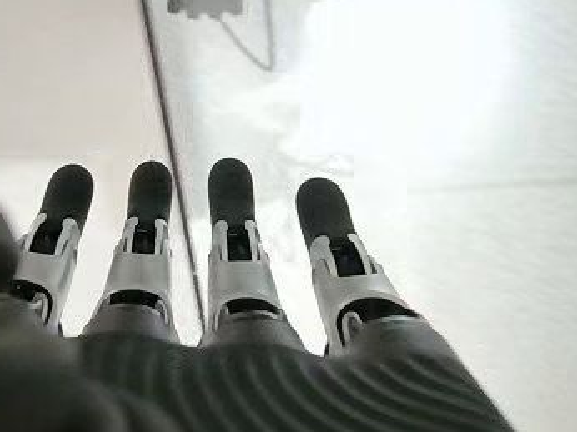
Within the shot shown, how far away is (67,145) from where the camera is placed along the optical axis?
31.7 centimetres

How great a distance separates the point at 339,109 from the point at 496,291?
27.8cm

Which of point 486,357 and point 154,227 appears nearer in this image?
point 154,227

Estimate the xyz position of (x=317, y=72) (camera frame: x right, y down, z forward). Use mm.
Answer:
(32, -163, 585)

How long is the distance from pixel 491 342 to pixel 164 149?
45.4 centimetres

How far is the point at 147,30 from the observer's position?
1.616 feet

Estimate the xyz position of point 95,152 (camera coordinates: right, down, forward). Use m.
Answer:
(-0.146, -0.049, 0.360)

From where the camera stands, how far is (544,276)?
65.6 cm

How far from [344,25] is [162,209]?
0.494 metres

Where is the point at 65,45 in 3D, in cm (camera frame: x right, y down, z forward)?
(-15.6, -12.2, 32.4)

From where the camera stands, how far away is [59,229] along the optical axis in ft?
0.335

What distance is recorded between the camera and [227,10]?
22.08 inches

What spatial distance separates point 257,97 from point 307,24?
0.315 ft

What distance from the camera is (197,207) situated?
2.052ft

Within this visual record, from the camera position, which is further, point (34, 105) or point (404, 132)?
point (404, 132)

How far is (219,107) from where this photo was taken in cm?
59.7

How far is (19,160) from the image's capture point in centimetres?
26.1

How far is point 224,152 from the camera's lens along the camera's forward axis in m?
0.616

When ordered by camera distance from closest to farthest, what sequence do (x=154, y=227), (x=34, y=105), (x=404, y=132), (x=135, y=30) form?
1. (x=154, y=227)
2. (x=34, y=105)
3. (x=135, y=30)
4. (x=404, y=132)

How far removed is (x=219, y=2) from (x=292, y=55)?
104 millimetres

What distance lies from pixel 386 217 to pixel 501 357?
21.8cm

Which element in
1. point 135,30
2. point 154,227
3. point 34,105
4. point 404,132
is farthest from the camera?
point 404,132
